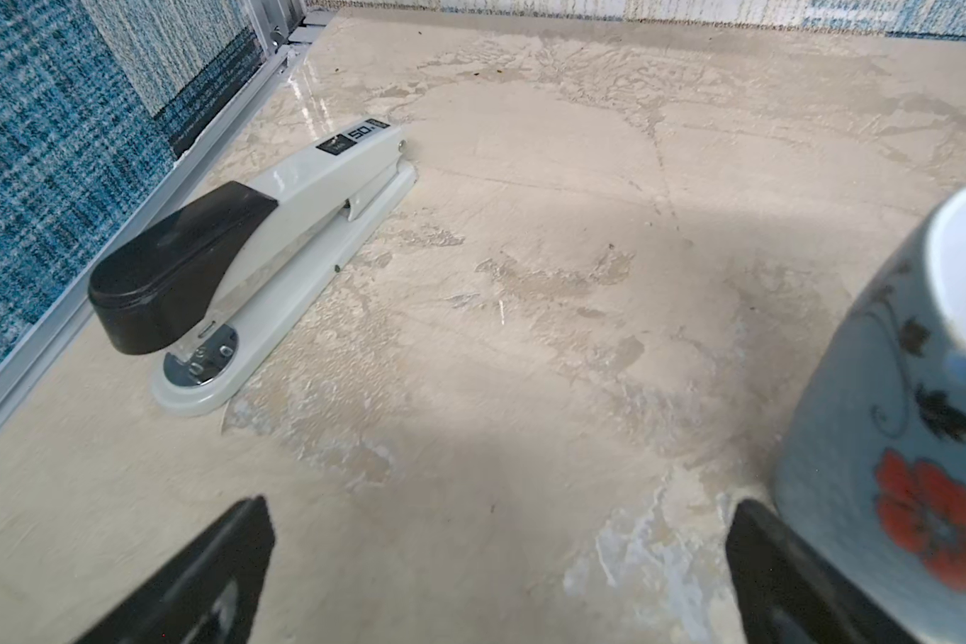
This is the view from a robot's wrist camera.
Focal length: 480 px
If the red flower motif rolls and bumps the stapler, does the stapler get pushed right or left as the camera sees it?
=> left
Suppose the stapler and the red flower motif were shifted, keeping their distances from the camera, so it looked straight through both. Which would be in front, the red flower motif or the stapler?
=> the red flower motif
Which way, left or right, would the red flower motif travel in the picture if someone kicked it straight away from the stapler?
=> right
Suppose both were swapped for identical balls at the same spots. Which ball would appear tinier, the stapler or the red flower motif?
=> the stapler
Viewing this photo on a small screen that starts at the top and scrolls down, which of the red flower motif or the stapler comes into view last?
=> the red flower motif
